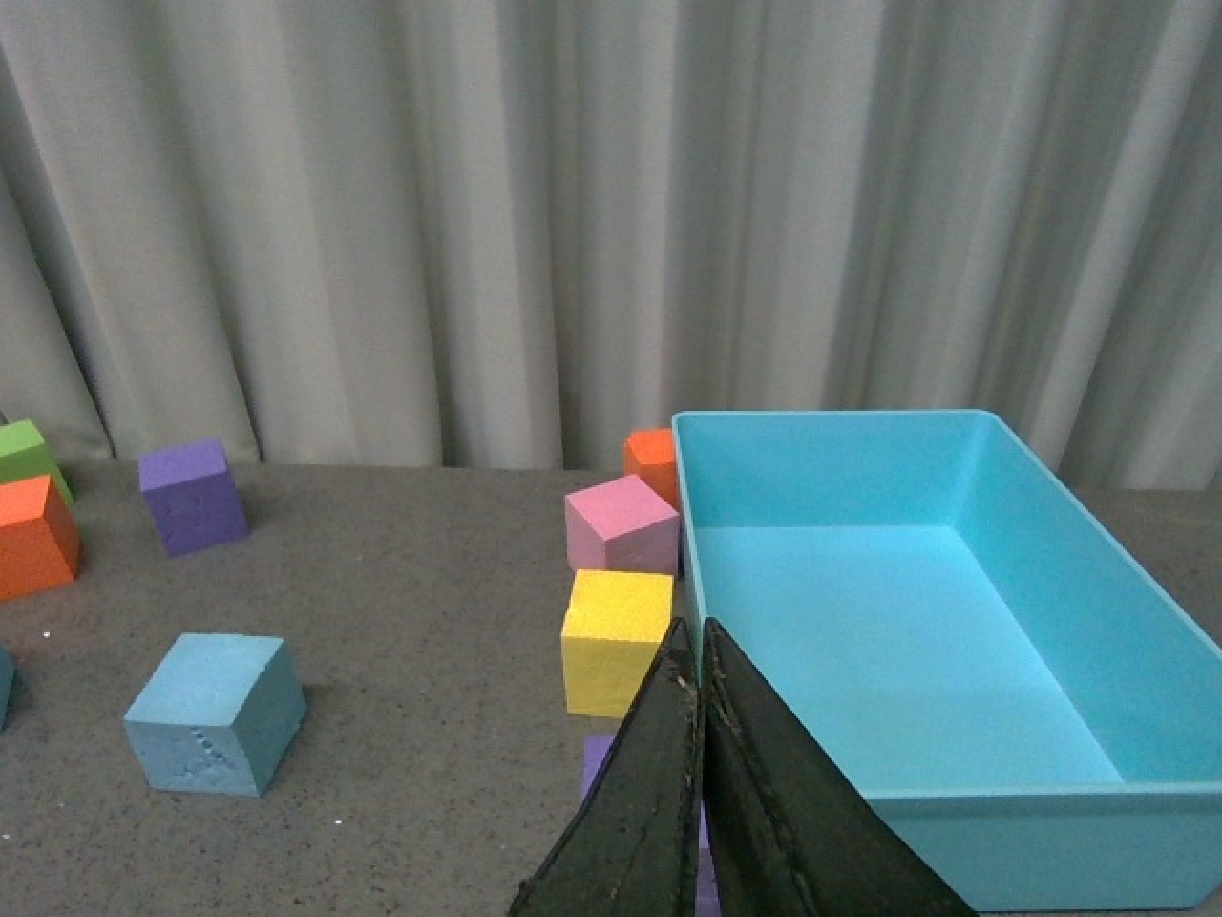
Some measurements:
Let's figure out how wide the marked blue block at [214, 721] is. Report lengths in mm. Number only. 87
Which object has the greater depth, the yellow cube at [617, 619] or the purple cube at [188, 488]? purple cube
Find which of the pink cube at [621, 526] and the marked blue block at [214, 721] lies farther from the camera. pink cube
